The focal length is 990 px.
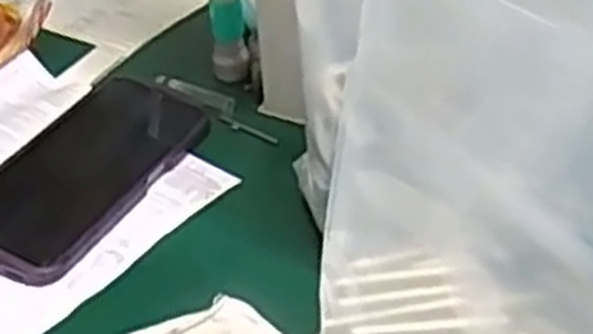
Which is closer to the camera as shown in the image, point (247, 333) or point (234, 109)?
point (247, 333)

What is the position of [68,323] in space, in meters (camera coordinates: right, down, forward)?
(-0.116, 0.080, 0.504)

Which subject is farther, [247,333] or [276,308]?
[276,308]

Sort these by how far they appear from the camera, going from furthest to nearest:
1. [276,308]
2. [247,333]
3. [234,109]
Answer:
[234,109] → [276,308] → [247,333]

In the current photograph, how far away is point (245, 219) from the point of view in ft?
1.876

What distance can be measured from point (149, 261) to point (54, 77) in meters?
0.200

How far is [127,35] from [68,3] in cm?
6.8

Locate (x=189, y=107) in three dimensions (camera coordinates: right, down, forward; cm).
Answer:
(-6.9, -3.8, 63.3)

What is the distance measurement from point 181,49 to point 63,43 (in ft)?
0.281

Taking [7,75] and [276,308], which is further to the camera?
[7,75]

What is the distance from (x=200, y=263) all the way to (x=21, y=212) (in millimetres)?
104

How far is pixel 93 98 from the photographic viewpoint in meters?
0.629

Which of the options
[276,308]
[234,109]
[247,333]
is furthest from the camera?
[234,109]

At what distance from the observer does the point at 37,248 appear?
0.533 meters

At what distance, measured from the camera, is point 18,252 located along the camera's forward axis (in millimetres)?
529

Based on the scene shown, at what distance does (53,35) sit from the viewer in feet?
2.338

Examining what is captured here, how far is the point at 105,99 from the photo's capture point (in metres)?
0.628

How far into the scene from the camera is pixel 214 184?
0.585 meters

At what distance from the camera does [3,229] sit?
21.10 inches

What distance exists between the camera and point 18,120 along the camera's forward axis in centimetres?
63.3

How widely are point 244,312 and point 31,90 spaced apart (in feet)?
0.849

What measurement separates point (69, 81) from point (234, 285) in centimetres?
21.6

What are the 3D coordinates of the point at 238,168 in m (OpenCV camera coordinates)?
(-0.035, 0.001, 0.601)
